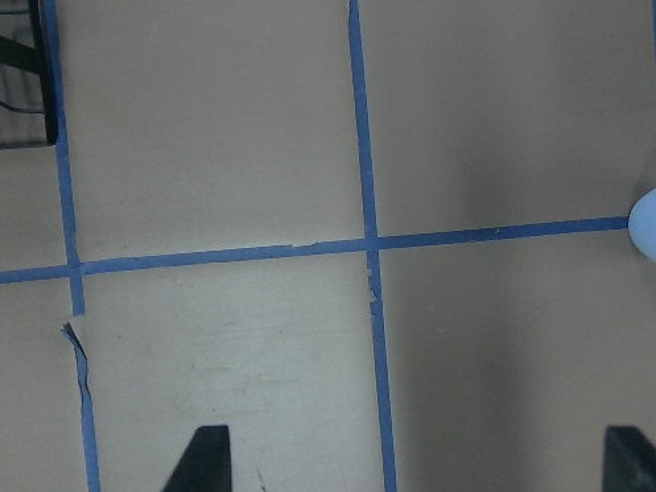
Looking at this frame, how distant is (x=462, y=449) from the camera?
49.6cm

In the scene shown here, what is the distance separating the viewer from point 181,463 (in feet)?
0.431

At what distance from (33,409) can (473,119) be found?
0.426 meters

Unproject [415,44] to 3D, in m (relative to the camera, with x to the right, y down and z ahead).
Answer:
(0.069, -0.159, 0.472)

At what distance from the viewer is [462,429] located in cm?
49.5

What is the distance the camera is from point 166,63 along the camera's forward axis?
0.488 meters

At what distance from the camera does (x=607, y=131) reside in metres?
0.466

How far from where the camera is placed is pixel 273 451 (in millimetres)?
508

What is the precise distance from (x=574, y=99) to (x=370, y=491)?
0.355 meters

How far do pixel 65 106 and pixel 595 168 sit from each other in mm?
425

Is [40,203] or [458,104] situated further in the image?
[40,203]

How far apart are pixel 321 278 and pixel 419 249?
0.082 metres

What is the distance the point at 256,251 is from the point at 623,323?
0.983 ft

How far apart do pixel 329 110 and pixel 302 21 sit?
7.3 cm

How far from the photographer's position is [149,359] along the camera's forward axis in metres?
0.509

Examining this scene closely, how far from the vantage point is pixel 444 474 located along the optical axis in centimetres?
49.9

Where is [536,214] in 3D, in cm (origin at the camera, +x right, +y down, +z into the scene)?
(16.6, -2.5, 47.6)

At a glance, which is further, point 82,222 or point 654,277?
point 82,222

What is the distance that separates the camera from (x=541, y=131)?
0.470 metres

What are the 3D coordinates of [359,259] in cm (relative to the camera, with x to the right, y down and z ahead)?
(2.6, 1.1, 49.0)

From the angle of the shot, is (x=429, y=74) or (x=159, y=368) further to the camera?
(x=159, y=368)
